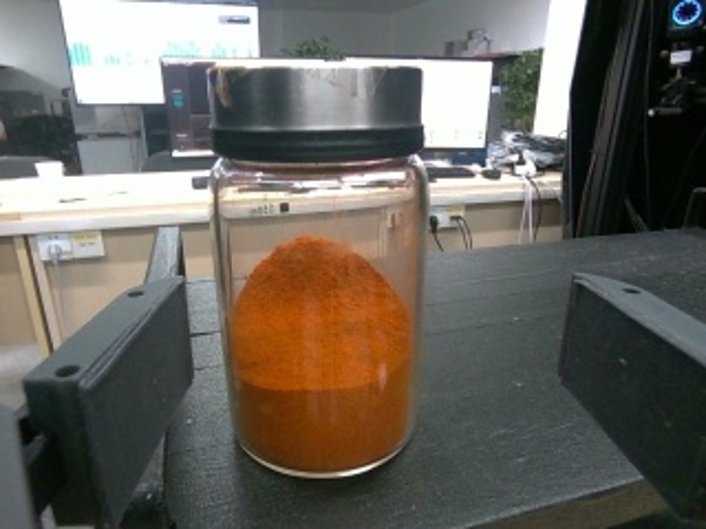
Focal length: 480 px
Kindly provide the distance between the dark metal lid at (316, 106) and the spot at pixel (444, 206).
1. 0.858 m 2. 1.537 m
2
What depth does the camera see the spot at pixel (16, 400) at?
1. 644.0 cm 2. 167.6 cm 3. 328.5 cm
2
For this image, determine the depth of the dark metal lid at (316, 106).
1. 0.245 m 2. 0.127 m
2
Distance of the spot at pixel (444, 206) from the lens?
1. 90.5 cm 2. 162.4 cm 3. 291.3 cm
2
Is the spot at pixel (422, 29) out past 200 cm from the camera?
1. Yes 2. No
1
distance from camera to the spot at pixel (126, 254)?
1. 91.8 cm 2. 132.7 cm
2
